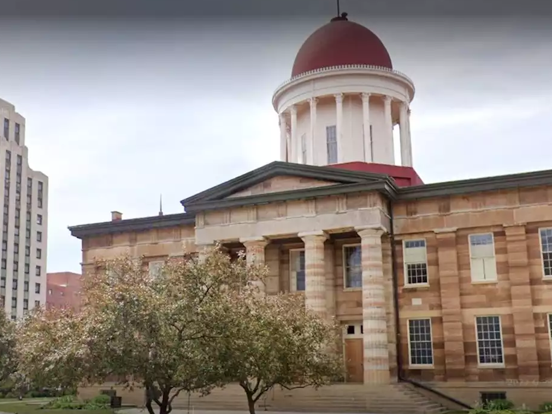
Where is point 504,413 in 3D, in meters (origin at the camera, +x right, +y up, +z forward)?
(10.26, -9.29, 32.66)

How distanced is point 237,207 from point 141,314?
22231 mm

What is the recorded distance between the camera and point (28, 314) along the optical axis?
121 ft

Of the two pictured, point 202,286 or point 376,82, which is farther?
point 376,82

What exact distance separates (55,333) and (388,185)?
22421 millimetres

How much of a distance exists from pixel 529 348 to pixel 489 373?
2.54 meters

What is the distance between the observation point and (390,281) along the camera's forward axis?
4164 centimetres

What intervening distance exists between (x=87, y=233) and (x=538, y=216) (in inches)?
1196

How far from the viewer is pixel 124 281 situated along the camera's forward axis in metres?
24.0

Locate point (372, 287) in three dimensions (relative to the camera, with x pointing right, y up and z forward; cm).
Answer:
(529, -446, 3959)

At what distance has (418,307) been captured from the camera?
135 feet

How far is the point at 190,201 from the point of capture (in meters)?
44.7

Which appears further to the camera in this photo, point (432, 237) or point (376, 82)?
point (376, 82)

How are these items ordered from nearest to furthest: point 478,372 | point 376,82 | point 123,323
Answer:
point 123,323, point 478,372, point 376,82

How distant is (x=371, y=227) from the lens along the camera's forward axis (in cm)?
3990

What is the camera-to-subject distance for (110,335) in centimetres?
2186

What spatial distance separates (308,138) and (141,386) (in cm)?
3232

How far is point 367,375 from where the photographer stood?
126ft

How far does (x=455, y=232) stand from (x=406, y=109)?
572 inches

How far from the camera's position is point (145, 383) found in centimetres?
2224

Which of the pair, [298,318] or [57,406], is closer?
[298,318]

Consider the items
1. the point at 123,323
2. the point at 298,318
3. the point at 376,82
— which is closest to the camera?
the point at 123,323

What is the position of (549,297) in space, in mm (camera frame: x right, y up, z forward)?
(14527, -4817, 38775)
